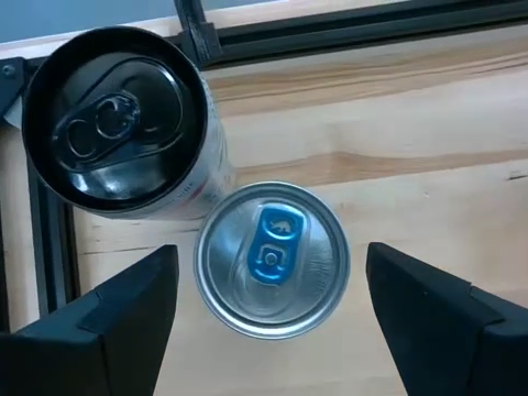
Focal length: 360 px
Query: To grasp the can at (272, 248), what opening width is needed? Give it in inches. Return JSON.
Result: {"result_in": 2.2}
Query: distance from camera to the can at (272, 248)? Give it in inches. Return JSON.
Result: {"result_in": 5.0}
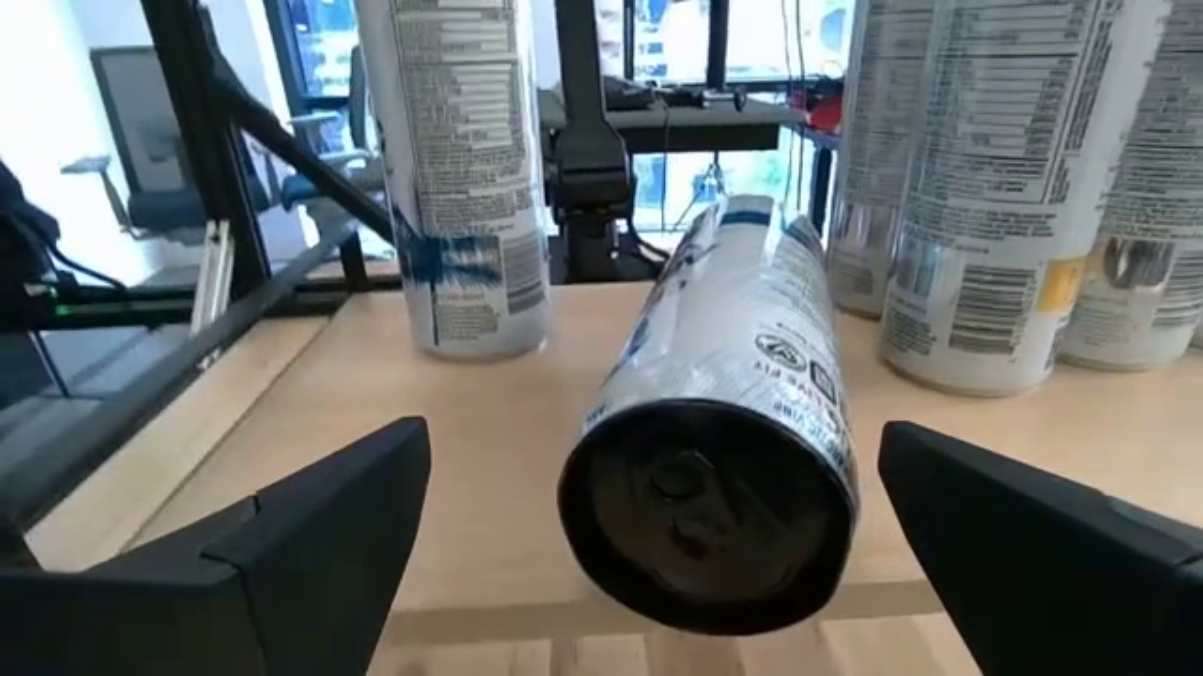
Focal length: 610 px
Query: To grasp the black lid at (707, 513), what opening width is needed? Give it in inches. Return JSON.
Result: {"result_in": 2.1}
Query: distance from camera to the black lid at (707, 513)? Give it in inches. Return JSON.
Result: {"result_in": 4.6}
